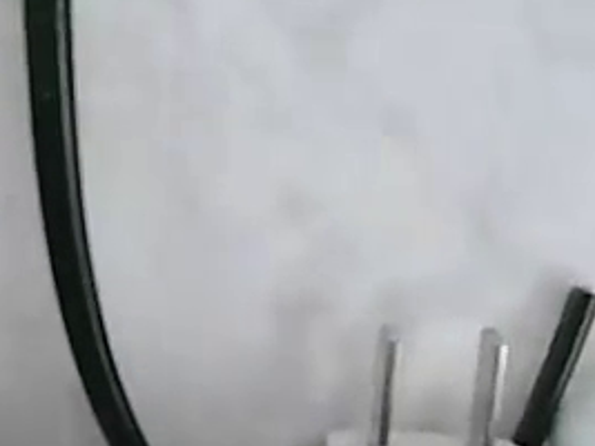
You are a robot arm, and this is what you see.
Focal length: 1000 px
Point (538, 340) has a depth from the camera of 5in.
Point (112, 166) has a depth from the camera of 5in.
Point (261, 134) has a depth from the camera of 5in.
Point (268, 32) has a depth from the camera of 5in.
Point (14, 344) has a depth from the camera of 5in.
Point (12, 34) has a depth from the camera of 5in.
